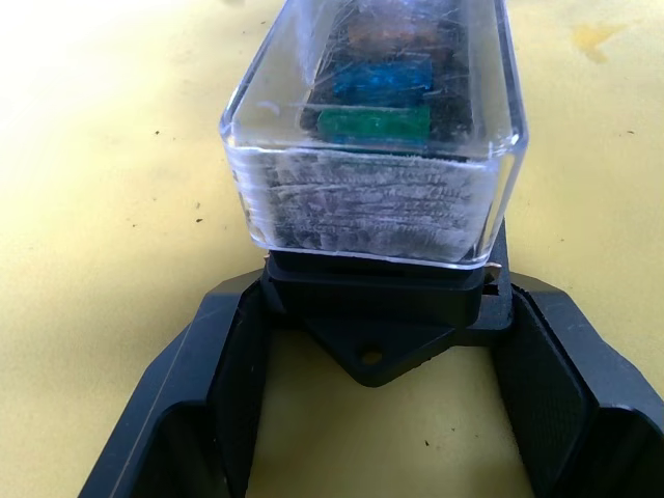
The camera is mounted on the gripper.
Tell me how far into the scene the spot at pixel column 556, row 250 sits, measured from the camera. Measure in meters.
0.106
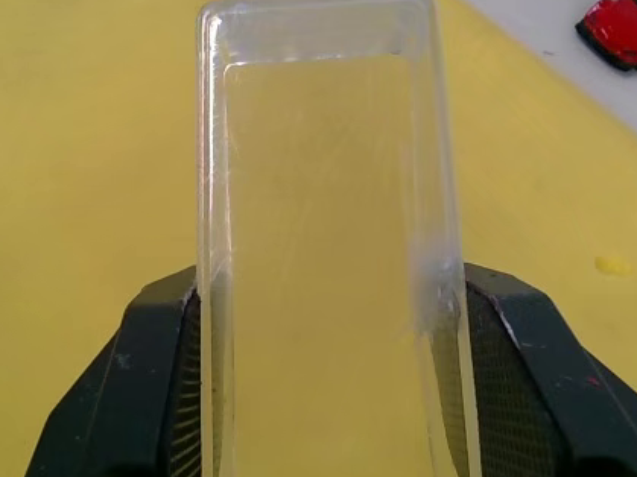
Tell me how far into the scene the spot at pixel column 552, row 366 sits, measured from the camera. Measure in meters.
0.067
